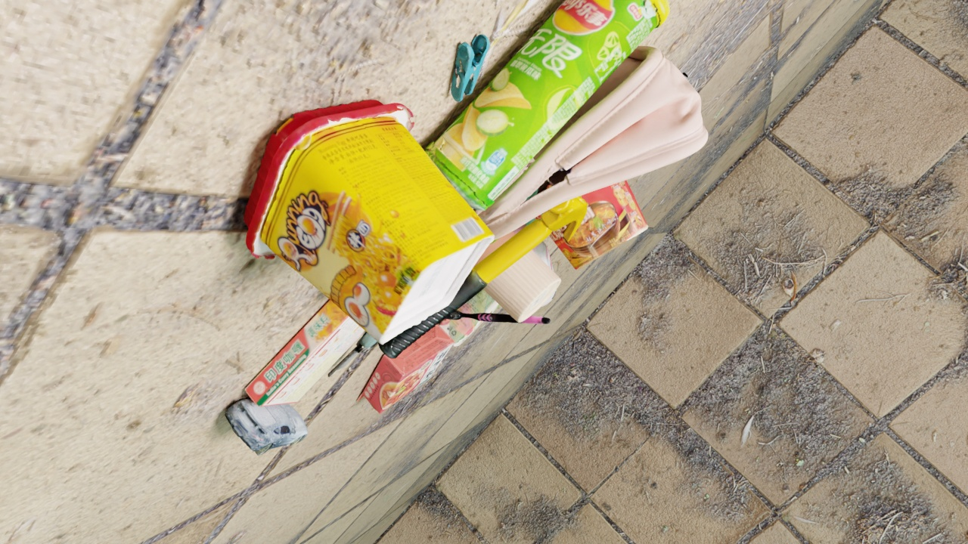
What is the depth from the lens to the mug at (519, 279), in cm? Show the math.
Edge pixels: (489, 246), (548, 303)
Physical size across the line of sight ≈ 10.7 cm
Size in pixels = √((548 − 489)² + (303 − 246)²) = 82 px
Focal length ≈ 690 px
Distance = focal length × physical size ÷ size in pixels = 690 × 10.7 ÷ 82 = 90.0 cm
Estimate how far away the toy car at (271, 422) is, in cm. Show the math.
Edge pixels: (229, 422), (305, 422)
Physical size across the line of sight ≈ 7.8 cm
Size in pixels = 305 − 229 = 76 px
Distance = focal length × physical size ÷ size in pixels = 690 × 7.8 ÷ 76 = 70.8 cm
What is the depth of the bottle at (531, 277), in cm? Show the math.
Edge pixels: (531, 245), (531, 315)
Physical size across the line of sight ≈ 10.4 cm
Size in pixels = 315 − 245 = 70 px
Distance = focal length × physical size ÷ size in pixels = 690 × 10.4 ÷ 70 = 102.5 cm
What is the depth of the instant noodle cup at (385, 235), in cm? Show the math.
Edge pixels: (269, 138), (469, 275)
Physical size across the line of sight ≈ 15.6 cm
Size in pixels = √((469 − 269)² + (275 − 138)²) = 242 px
Distance = focal length × physical size ÷ size in pixels = 690 × 15.6 ÷ 242 = 44.5 cm
